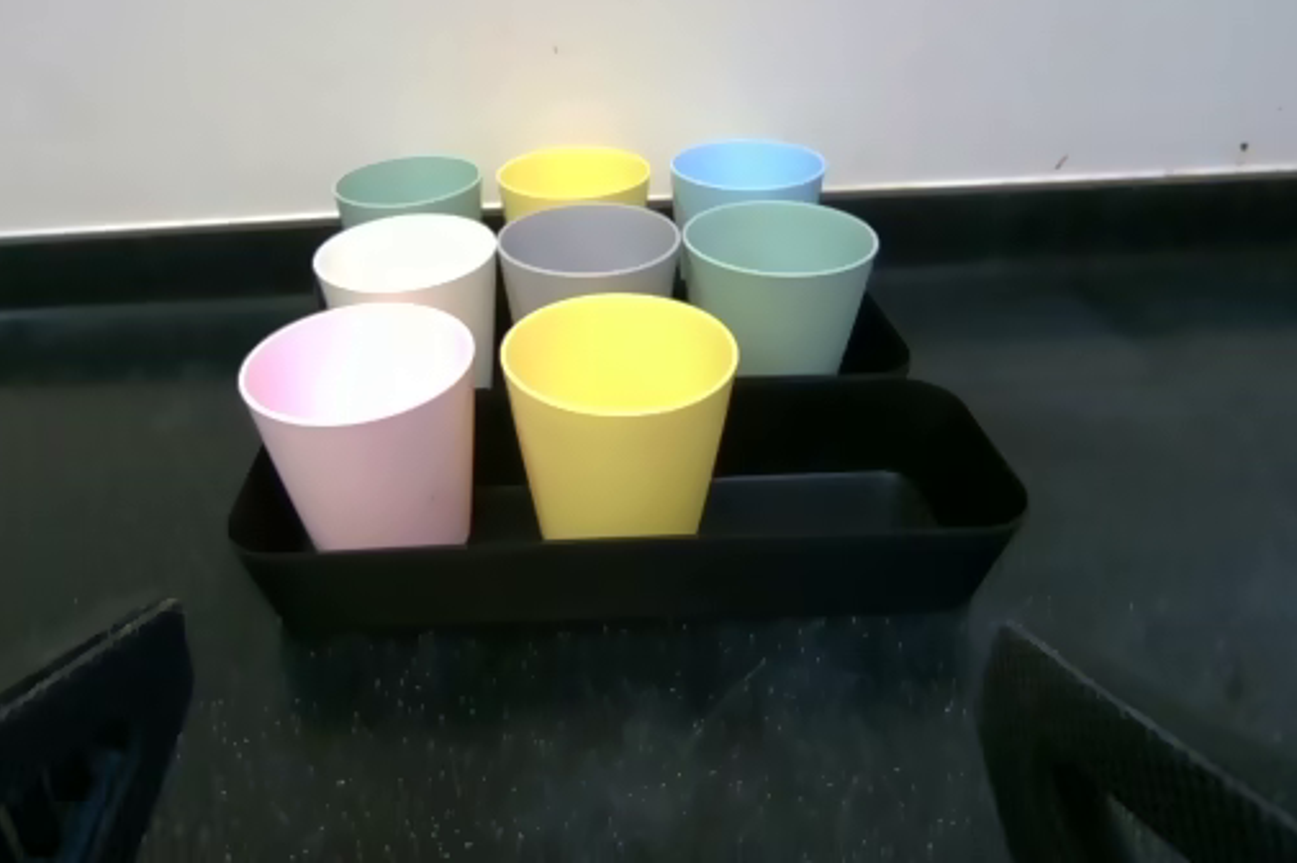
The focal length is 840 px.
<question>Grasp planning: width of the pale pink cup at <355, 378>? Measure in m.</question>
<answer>Best guess: 0.067 m.</answer>
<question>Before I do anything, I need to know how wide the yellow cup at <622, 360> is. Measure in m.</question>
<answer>roughly 0.064 m</answer>
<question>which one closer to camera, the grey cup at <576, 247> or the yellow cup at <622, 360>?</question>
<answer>It looks like the yellow cup is nearer.</answer>
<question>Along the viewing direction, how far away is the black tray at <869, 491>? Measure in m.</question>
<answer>Roughly 0.331 m.</answer>
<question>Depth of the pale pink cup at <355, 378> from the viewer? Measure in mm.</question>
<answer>Roughly 304 mm.</answer>
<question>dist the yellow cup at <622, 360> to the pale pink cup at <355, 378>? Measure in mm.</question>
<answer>It's about 97 mm.</answer>
